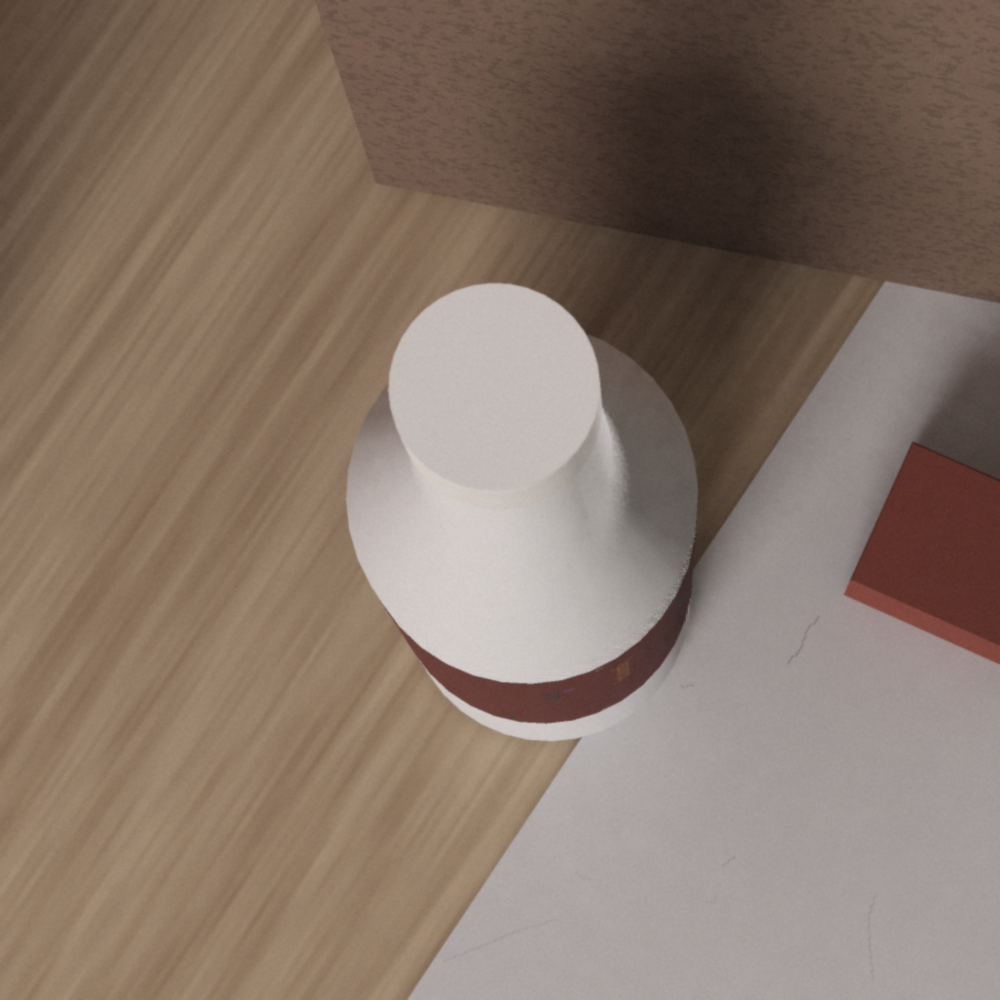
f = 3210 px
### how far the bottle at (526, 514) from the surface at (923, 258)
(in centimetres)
21cm

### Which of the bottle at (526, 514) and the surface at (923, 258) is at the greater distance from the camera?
the surface at (923, 258)

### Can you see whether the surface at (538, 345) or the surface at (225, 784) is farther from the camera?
the surface at (225, 784)

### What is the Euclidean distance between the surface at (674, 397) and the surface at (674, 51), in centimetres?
14cm

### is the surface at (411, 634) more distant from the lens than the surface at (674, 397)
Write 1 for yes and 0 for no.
0

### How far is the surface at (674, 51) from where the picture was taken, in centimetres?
56cm

